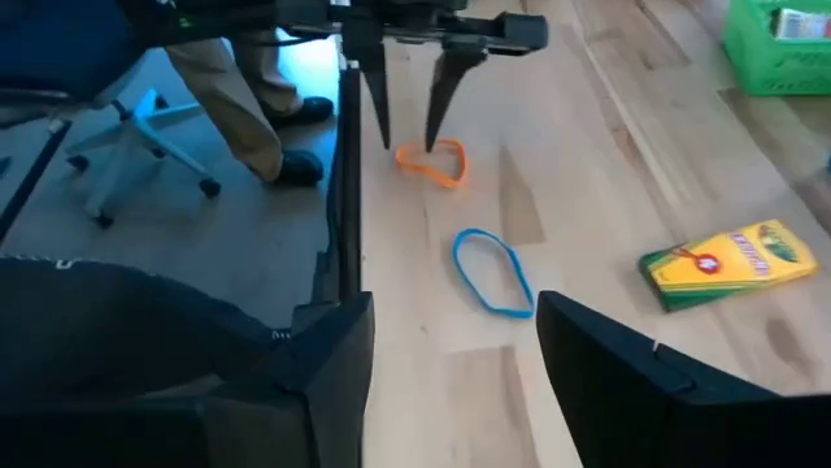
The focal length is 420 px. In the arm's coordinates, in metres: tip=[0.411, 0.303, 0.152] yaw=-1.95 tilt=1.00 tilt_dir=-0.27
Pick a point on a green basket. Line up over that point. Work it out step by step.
Green basket: pixel (783, 69)
Where the gripper would land: (491, 429)
Offset right in the image ~ 0.259 m
Offset up in the image ~ 0.255 m
Image right, in the arm's axes = (cos(yaw), sin(yaw)) = (cos(-1.95), sin(-1.95)) = (-0.370, -0.929)
Image up, in the arm's axes = (-sin(yaw), cos(yaw)) = (0.929, -0.370)
Move = offset right * image right + offset up * image up = 0.259 * (-0.370, -0.929) + 0.255 * (0.929, -0.370) = (0.141, -0.335) m
Goal = tip + move = (0.411, 0.303) + (0.141, -0.335) = (0.552, -0.032) m
Distance to move = sqrt(0.141**2 + (-0.335)**2) = 0.363 m
Lined up to begin with (within 0.02 m)? 0.363 >= 0.02, so no
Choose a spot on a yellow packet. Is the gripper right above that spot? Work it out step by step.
Yellow packet: pixel (751, 258)
Where the gripper would land: (491, 429)
Offset right in the image ~ 0.170 m
Offset up in the image ~ 0.092 m
Image right, in the arm's axes = (cos(yaw), sin(yaw)) = (cos(-1.95), sin(-1.95)) = (-0.370, -0.929)
Image up, in the arm's axes = (-sin(yaw), cos(yaw)) = (0.929, -0.370)
Move = offset right * image right + offset up * image up = 0.170 * (-0.370, -0.929) + 0.092 * (0.929, -0.370) = (0.023, -0.192) m
Goal = tip + move = (0.411, 0.303) + (0.023, -0.192) = (0.434, 0.111) m
Distance to move = sqrt(0.023**2 + (-0.192)**2) = 0.193 m
Lined up (within 0.02 m)? 0.193 >= 0.02, so no
